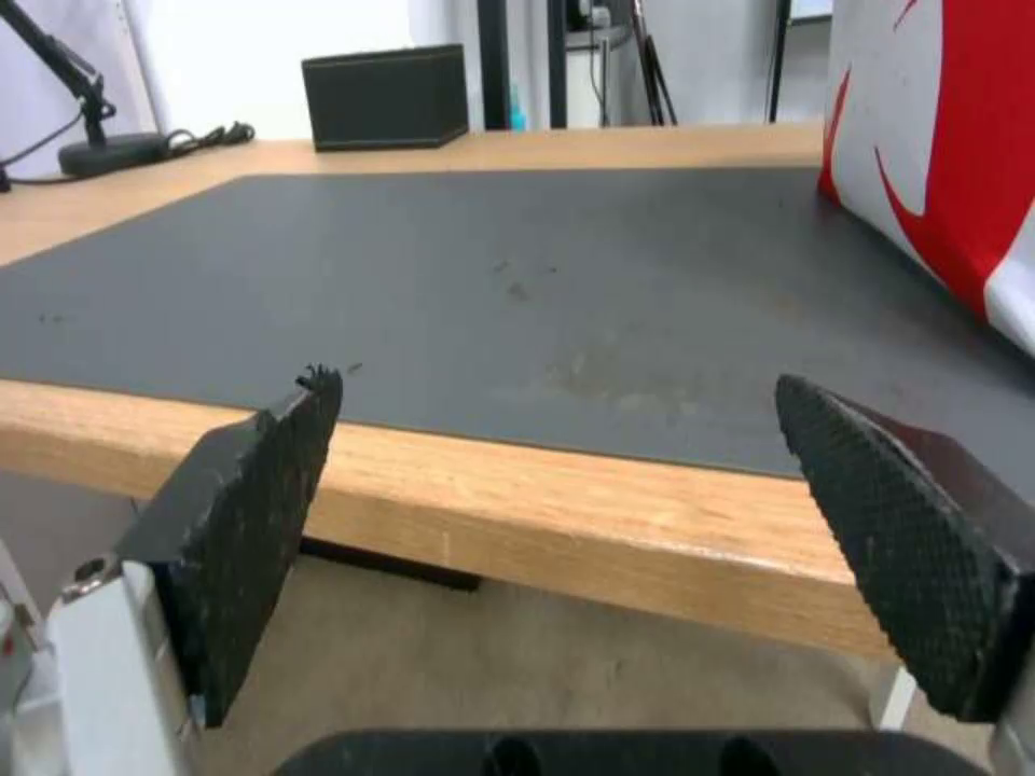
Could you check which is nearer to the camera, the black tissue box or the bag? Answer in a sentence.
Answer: Of the black tissue box and the bag, the lower depth value goes to the bag.
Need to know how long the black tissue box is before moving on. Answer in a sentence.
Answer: The object referred to as the black tissue box is roughly 8.9 inches long.
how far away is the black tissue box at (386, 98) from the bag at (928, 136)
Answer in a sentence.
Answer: The vector from the bag at (928, 136) to the black tissue box at (386, 98) has a length of 25.2 inches.
